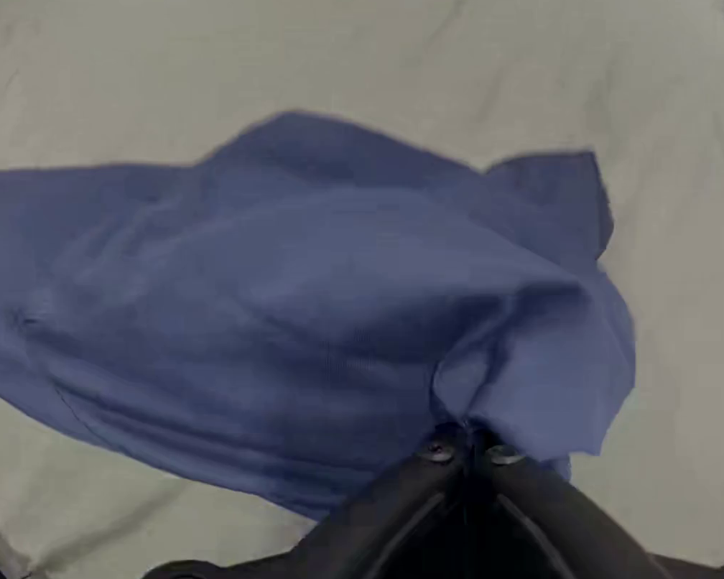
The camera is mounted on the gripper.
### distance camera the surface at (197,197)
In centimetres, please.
18.6 cm

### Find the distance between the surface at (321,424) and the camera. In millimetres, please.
132 mm

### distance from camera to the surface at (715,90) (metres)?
0.171 m

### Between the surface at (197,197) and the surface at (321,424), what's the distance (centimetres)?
12.1 cm

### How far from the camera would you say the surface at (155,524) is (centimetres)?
14.0 cm

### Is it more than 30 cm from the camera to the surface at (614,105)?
no

